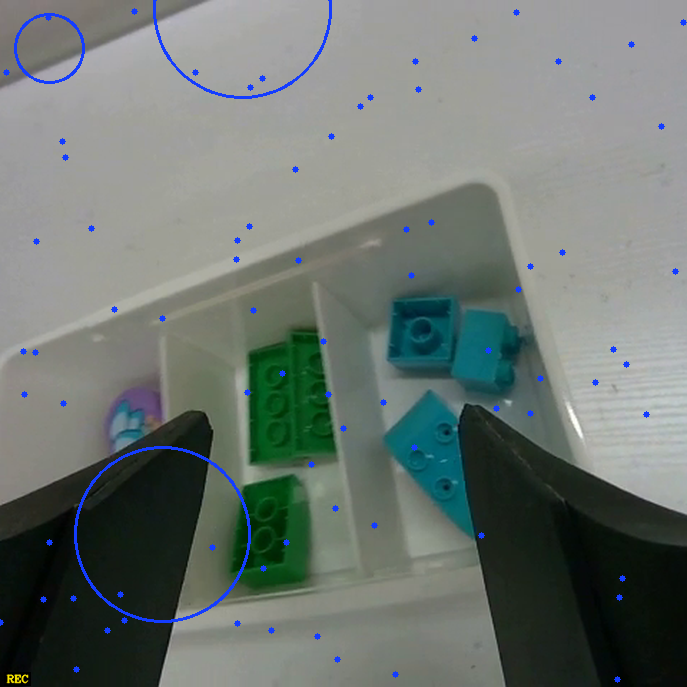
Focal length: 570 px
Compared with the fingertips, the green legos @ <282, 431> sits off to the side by 3.2 cm to the left.
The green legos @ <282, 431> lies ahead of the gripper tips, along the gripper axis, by 7.8 cm.
